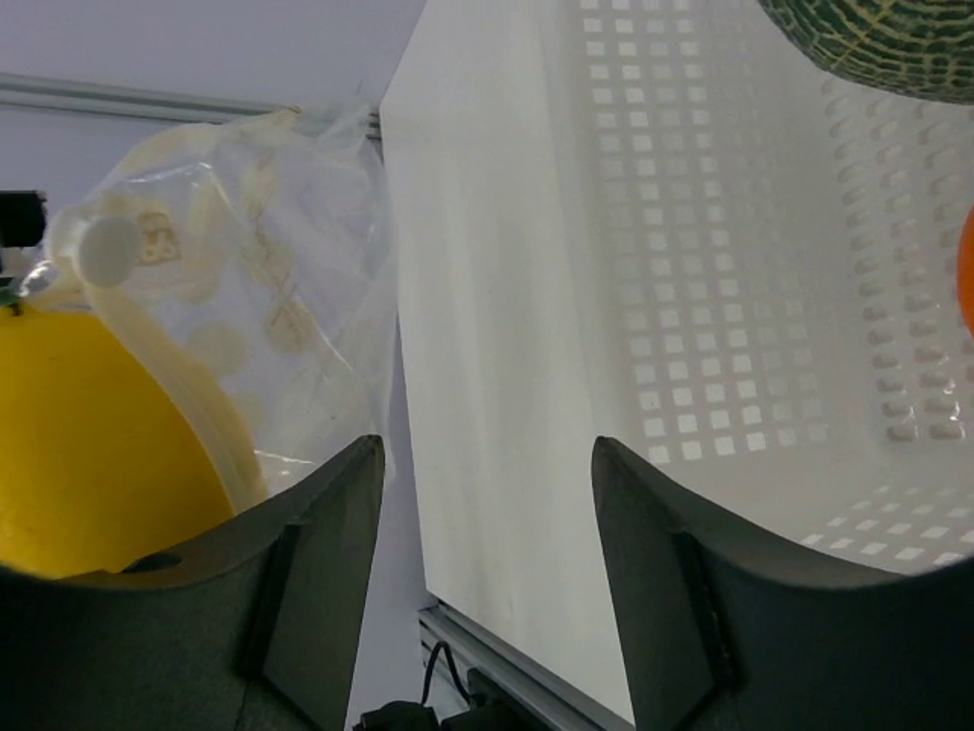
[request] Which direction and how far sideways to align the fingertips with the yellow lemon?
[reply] Left 76 millimetres
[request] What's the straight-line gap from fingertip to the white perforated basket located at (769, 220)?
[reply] About 180 millimetres
